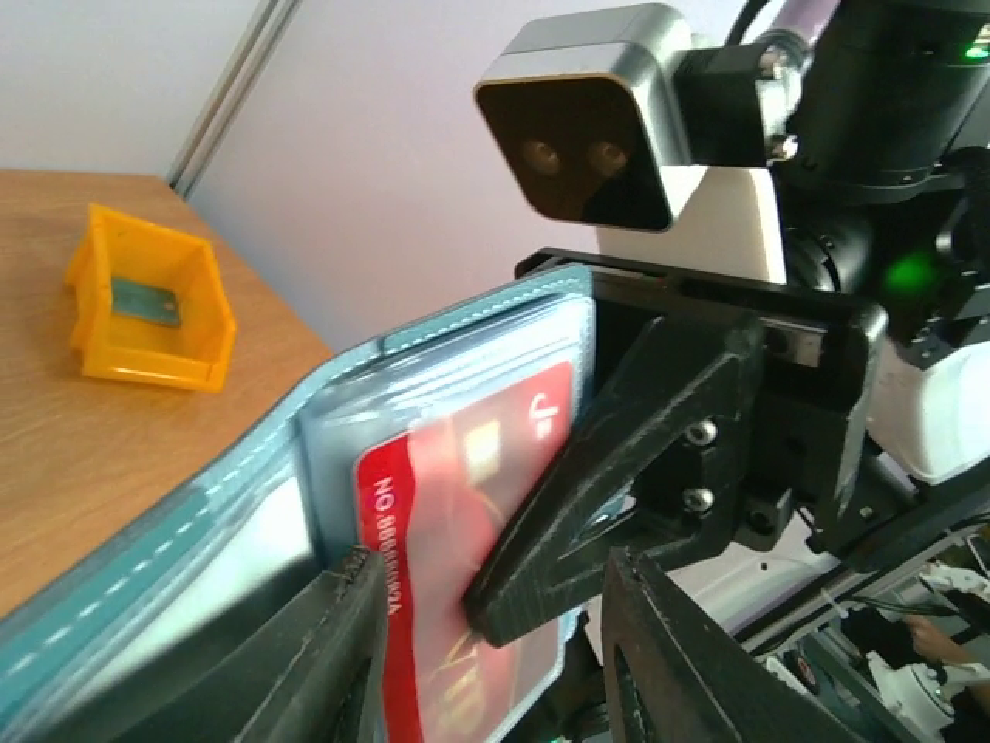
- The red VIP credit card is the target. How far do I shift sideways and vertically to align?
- Left: 1cm; up: 1cm
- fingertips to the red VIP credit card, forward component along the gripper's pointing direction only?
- About 1cm
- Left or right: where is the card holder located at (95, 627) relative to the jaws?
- Left
